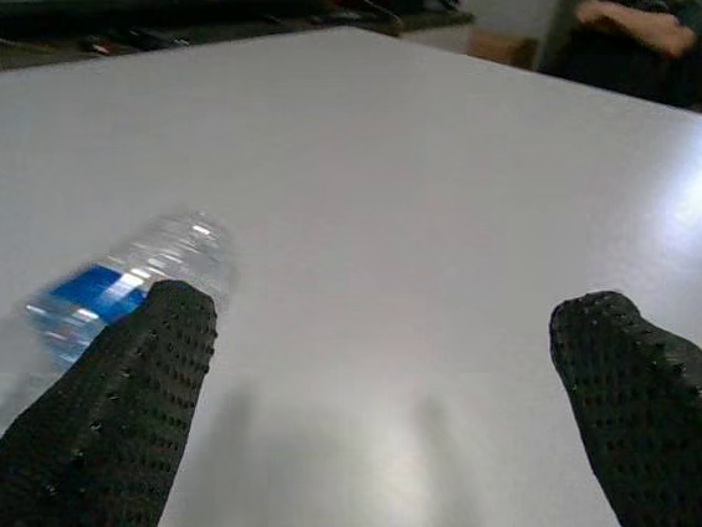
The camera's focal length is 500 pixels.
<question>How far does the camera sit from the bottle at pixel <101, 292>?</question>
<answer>Around 7.4 in.</answer>
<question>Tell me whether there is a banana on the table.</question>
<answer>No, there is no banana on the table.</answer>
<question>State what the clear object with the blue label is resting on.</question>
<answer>The white table.</answer>
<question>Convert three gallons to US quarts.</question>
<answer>Three US gallons equal 12 US quarts.</answer>
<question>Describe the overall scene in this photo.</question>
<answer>A clear plastic bottle with a blue label lies on its side on a large, mostly empty white table, partly hidden by one of two black, textured gripper fingers. In the background, part of a person is visible at the upper right, and a cluttered dark surface runs along the upper left.</answer>
